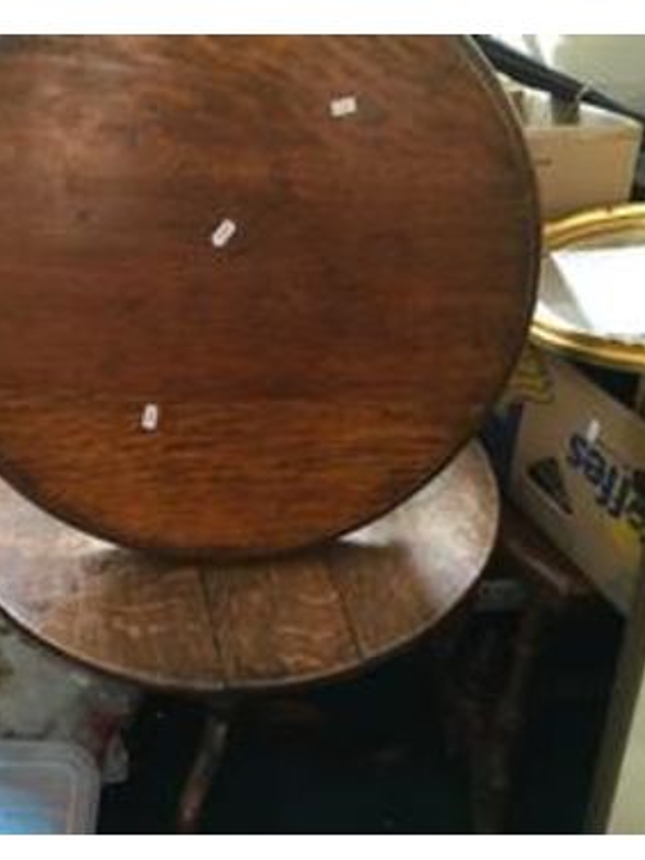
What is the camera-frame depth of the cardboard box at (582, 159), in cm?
123.0
